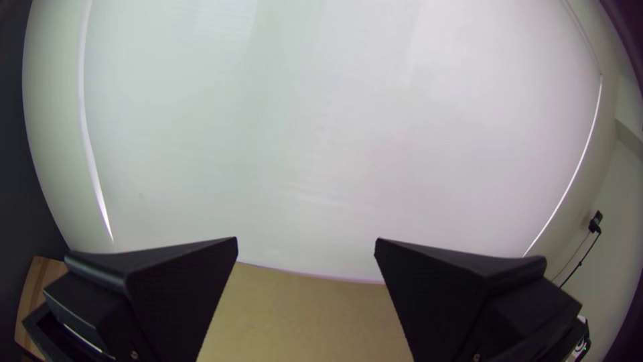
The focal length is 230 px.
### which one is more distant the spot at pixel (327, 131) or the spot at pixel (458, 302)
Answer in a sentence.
Of the spot at pixel (327, 131) and the spot at pixel (458, 302), the more remote from the camera is the spot at pixel (327, 131).

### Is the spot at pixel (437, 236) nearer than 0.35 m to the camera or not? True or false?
False.

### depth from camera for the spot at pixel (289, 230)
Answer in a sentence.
In camera coordinates, the spot at pixel (289, 230) has a depth of 0.570 m.

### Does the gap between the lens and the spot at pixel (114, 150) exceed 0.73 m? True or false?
False.

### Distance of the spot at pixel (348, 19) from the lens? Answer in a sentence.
Relative to the camera, the spot at pixel (348, 19) sits at a depth of 0.332 m.

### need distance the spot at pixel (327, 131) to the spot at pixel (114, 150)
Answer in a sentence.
The spot at pixel (327, 131) and the spot at pixel (114, 150) sit about 0.540 m from each other.

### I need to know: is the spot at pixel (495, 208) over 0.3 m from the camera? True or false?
True.

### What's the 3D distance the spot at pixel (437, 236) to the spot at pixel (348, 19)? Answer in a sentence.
The vector from the spot at pixel (437, 236) to the spot at pixel (348, 19) has a length of 0.623 m.

